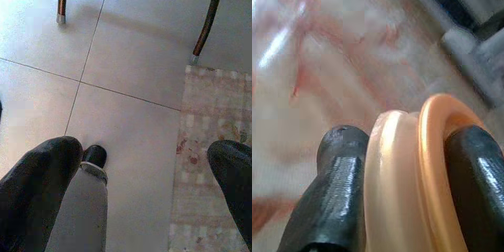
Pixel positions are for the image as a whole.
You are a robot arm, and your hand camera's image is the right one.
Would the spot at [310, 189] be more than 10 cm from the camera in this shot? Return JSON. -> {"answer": false}
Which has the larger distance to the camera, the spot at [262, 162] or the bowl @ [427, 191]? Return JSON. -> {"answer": "spot at [262, 162]"}
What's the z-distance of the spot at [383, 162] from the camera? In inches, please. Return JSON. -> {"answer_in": 2.9}
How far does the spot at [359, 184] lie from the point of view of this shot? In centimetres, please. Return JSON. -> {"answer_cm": 6.9}
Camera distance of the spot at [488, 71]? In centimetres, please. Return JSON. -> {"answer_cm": 67.0}
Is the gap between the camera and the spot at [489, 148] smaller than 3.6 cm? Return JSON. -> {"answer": false}
